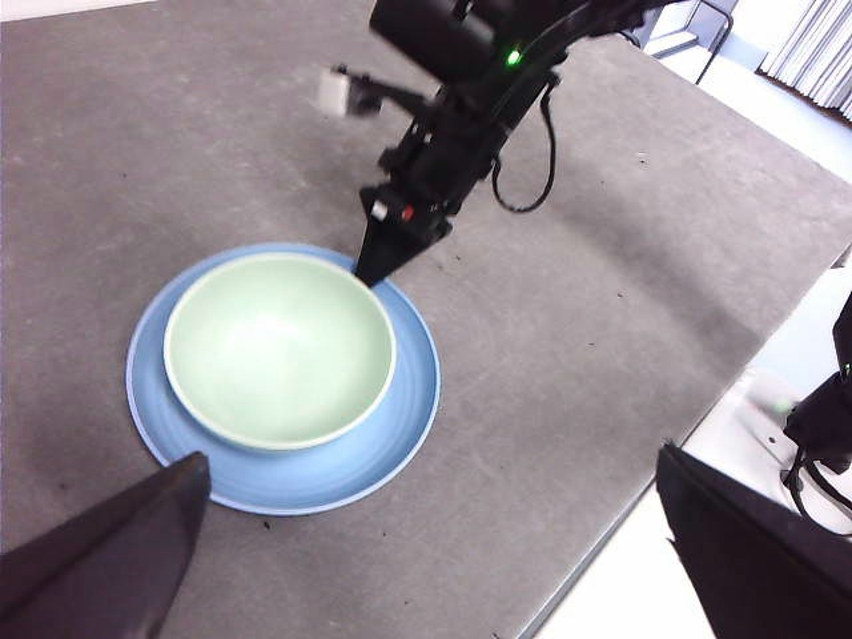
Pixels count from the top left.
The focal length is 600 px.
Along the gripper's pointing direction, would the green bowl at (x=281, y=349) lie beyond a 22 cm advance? Yes.
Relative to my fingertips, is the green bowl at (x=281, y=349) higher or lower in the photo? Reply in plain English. In the photo, the green bowl at (x=281, y=349) appears higher than the fingertips.
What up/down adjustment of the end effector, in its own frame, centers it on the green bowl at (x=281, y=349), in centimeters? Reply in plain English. The TCP, moving up or down in the gripper's frame to center on the green bowl at (x=281, y=349), needs to go 10.7 cm down.
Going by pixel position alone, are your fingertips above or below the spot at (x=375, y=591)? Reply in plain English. In the picture, the fingertips are above the spot at (x=375, y=591).
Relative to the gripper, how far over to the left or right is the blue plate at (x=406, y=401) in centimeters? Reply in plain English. Seen from the wrist camera, the blue plate at (x=406, y=401) is offset from the fingertips by 2.3 cm left.
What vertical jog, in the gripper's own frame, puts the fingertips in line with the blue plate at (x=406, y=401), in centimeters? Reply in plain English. The up/down offset of the blue plate at (x=406, y=401) from the tool axis, in the end effector's frame, is 14.3 cm down.
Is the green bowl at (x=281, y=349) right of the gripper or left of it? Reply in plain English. Aligning the TCP with the green bowl at (x=281, y=349) requires a shift to the left.
